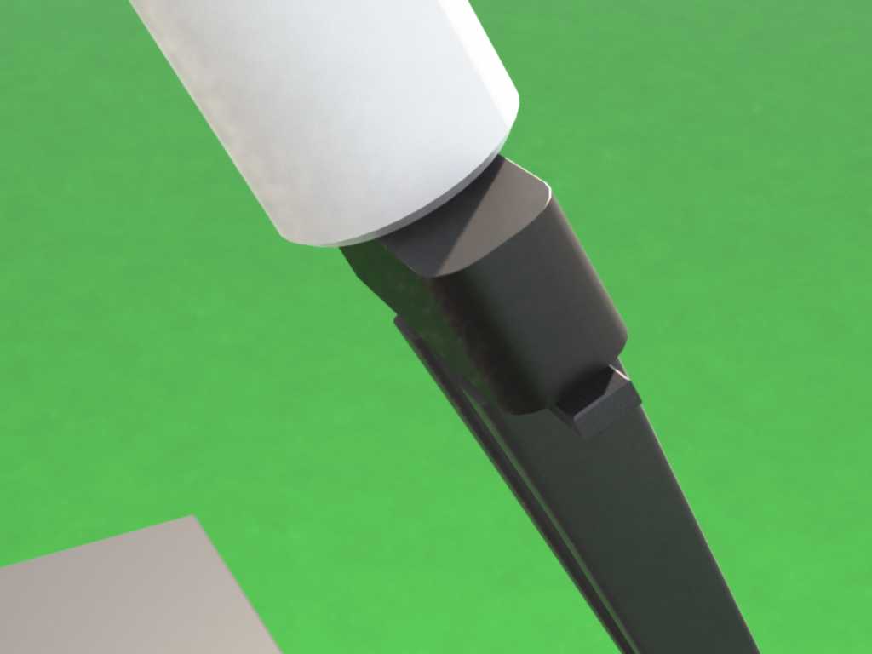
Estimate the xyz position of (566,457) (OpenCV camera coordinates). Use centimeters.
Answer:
(2.5, 2.5, 35.1)

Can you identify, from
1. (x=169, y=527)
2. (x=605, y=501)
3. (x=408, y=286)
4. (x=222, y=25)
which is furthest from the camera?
(x=169, y=527)

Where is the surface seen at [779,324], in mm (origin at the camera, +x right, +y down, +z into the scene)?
(496, -3, 2653)

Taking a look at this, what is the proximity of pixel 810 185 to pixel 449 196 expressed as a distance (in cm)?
279.1

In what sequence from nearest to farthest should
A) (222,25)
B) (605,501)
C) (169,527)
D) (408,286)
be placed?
1. (222,25)
2. (408,286)
3. (605,501)
4. (169,527)

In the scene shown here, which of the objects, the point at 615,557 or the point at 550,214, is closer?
the point at 550,214

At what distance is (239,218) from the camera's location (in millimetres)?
2900

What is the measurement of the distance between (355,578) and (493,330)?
185.9cm

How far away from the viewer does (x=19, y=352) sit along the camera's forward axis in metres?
2.55

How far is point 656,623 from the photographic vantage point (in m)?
0.38

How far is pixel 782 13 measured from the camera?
369.5 cm

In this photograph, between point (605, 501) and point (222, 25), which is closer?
point (222, 25)

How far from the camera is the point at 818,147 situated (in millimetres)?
3162

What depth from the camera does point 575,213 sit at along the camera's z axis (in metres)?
2.94

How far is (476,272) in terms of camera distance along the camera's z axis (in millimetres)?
303

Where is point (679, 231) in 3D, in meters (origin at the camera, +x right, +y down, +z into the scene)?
(0.384, -0.151, 2.892)

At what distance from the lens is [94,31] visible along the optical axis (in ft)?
11.63

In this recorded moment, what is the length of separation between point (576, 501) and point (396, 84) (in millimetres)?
93

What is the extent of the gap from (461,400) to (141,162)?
2744mm

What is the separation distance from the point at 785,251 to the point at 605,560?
2.53 m

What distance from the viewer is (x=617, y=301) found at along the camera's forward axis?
2702mm

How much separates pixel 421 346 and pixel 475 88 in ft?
0.23
